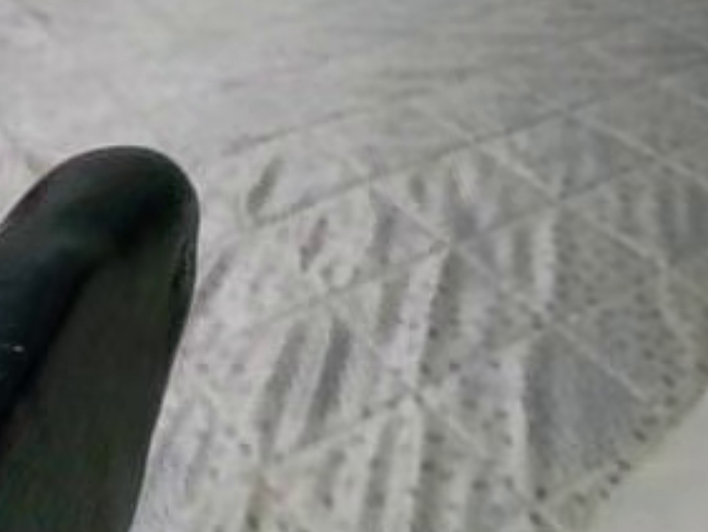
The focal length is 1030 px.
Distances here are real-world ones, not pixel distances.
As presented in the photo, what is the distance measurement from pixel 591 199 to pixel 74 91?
0.44 m

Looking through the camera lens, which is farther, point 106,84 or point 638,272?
point 106,84

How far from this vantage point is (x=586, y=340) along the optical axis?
59.6 centimetres

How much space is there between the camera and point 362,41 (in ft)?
2.98

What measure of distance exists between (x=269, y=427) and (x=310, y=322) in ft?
0.27

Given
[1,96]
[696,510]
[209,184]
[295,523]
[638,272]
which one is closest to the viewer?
[696,510]

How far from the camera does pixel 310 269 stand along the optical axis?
66.2cm

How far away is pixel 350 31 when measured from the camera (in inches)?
36.55

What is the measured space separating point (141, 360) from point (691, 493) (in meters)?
0.32

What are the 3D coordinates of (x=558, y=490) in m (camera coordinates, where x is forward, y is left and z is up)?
(0.514, -0.102, -0.111)

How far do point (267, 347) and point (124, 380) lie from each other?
525 mm

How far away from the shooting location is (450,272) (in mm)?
651

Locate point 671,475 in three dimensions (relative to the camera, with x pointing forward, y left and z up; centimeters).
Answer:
(38.5, -11.9, -7.9)

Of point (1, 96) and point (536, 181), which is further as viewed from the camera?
point (1, 96)

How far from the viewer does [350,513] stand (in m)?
0.51

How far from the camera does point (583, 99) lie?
81.4cm

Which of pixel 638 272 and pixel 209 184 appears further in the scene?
pixel 209 184

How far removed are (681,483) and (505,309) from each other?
0.25 meters

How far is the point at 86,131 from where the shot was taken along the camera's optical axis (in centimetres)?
81.7

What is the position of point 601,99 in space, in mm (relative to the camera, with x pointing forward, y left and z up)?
(813, -201, 136)

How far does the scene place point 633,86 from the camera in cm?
82.5

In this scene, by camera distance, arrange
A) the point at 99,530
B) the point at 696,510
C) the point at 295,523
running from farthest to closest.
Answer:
the point at 295,523
the point at 696,510
the point at 99,530

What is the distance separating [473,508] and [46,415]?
458 mm
